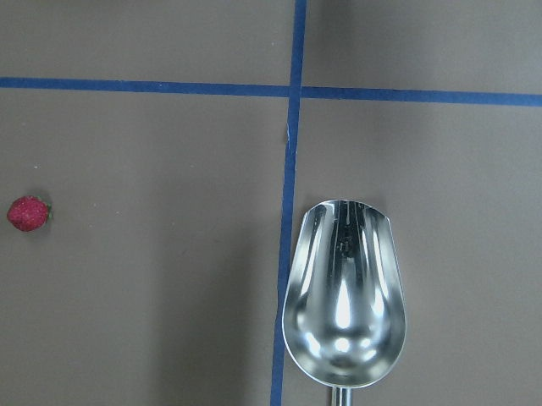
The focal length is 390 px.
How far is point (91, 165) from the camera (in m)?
0.366
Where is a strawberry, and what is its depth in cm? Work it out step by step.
Location: (29, 214)
Edges: (15, 226), (42, 200)
Size in pixels = sqrt((42 - 15)^2 + (226 - 200)^2) = 37 px
Real size: about 3.2 cm
Depth = focal length * real size / size in pixels = 390 * 3.2 / 37 = 33.7 cm
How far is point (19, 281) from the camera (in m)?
0.375
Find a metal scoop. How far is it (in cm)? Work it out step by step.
Location: (342, 291)
Edges: (284, 302), (404, 302)
Size in pixels = 404 - 284 = 120 px
Real size: about 9.8 cm
Depth = focal length * real size / size in pixels = 390 * 9.8 / 120 = 31.9 cm
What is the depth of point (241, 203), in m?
0.354
